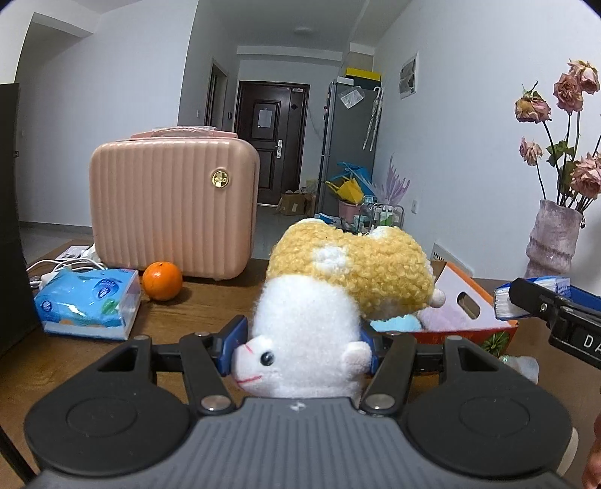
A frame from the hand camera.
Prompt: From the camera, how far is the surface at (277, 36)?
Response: The depth is 316.7 cm.

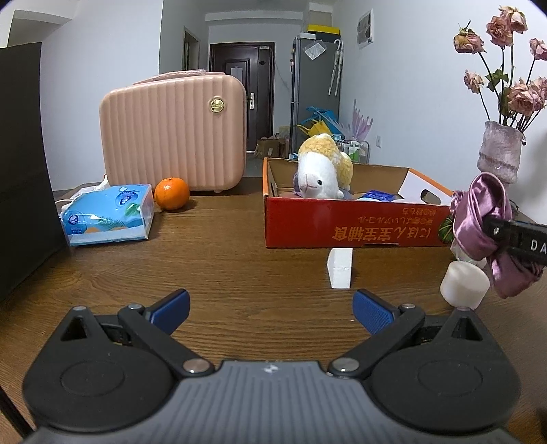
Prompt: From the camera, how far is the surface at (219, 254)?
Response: The depth is 31.4 cm.

